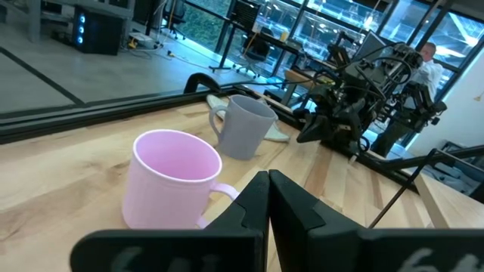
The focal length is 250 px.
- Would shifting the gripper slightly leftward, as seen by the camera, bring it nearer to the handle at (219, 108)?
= yes
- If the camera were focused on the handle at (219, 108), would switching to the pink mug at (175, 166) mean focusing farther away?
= no
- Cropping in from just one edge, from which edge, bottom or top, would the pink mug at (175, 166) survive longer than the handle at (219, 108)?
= top
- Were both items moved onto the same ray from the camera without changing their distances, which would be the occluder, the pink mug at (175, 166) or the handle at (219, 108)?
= the pink mug
